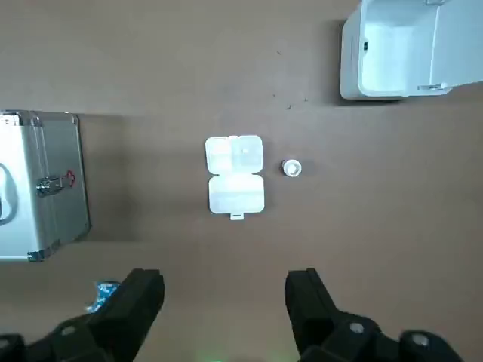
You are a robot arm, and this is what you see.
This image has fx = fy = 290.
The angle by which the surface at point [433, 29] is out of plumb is 6 degrees.
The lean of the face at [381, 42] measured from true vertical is 89 degrees.
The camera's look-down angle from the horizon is 79 degrees.
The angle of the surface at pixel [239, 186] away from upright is 87 degrees.
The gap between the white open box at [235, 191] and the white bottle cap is 3.9 centimetres.
